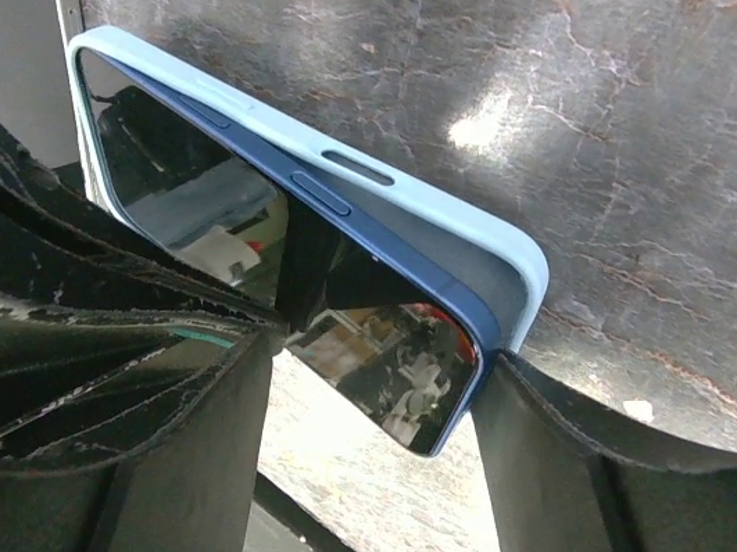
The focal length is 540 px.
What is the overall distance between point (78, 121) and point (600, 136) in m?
0.17

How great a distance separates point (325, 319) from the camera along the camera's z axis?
0.506 feet

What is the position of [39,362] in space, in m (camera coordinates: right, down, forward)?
(-0.072, 0.019, 0.119)

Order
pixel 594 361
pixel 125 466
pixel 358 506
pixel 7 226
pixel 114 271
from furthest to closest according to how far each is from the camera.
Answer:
pixel 358 506, pixel 594 361, pixel 114 271, pixel 7 226, pixel 125 466

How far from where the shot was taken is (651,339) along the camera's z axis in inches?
4.94

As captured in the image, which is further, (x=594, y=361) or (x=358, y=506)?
(x=358, y=506)

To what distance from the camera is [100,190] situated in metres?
0.20

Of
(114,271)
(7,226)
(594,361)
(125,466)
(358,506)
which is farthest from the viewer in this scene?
(358,506)

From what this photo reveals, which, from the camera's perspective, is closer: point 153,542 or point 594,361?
point 153,542

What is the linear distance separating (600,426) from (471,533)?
0.13 metres

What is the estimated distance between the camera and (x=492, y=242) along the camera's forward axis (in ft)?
0.39

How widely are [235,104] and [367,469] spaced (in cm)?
14.1

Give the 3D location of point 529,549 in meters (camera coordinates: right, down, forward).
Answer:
(0.027, 0.047, 0.092)

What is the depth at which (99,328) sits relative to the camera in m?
0.12

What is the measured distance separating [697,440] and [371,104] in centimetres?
11.6

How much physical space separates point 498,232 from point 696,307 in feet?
0.15

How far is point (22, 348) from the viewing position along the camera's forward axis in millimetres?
112

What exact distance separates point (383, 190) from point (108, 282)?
0.202 feet

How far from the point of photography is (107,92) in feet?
0.55

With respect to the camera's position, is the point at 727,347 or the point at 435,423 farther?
the point at 435,423

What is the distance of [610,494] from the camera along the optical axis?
0.06 m

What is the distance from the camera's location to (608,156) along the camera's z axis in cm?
11.3

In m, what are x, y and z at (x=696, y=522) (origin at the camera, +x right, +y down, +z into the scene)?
(0.030, 0.023, 0.049)
